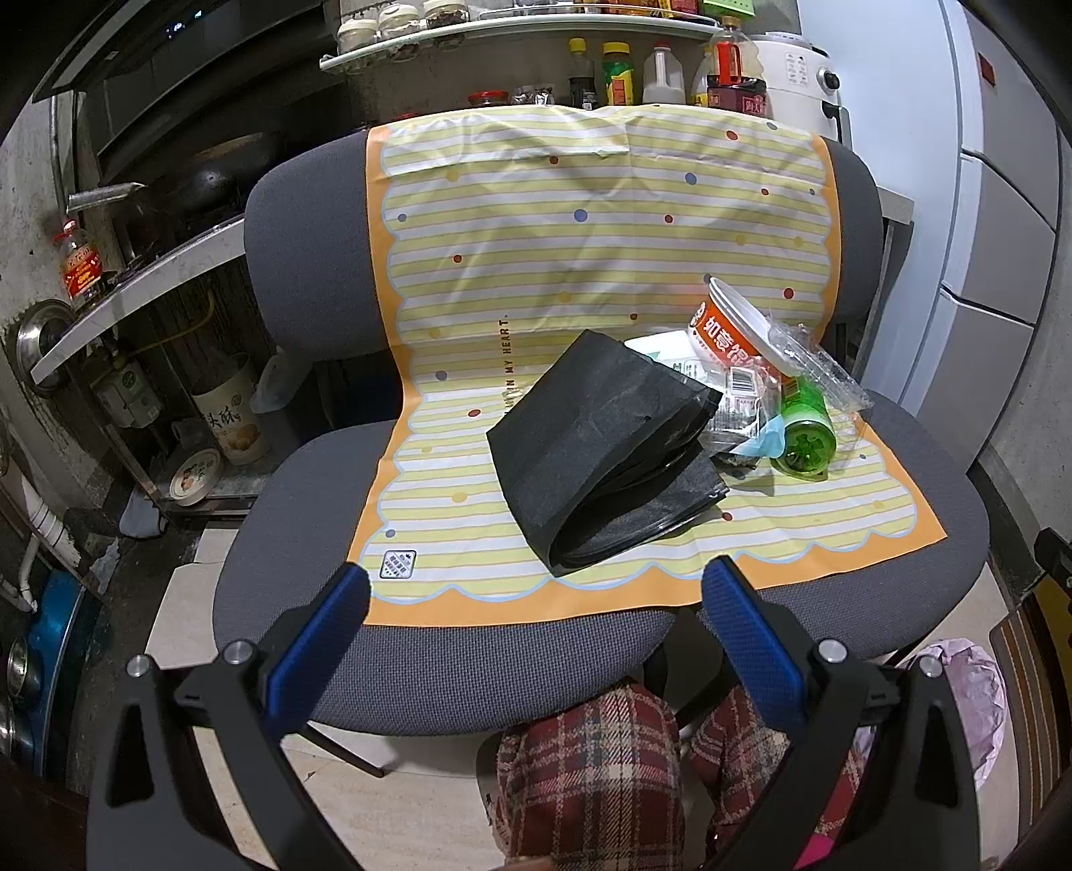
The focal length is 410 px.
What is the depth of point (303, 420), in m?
0.849
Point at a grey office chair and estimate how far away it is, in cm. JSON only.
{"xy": [429, 670], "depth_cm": 25.7}
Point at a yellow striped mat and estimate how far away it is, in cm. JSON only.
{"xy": [469, 482], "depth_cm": 39.7}
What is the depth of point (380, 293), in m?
0.434
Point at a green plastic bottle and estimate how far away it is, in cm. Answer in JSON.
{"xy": [807, 435], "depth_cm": 32.8}
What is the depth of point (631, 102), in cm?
47.4
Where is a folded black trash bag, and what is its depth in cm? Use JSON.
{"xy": [603, 455], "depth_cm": 30.4}
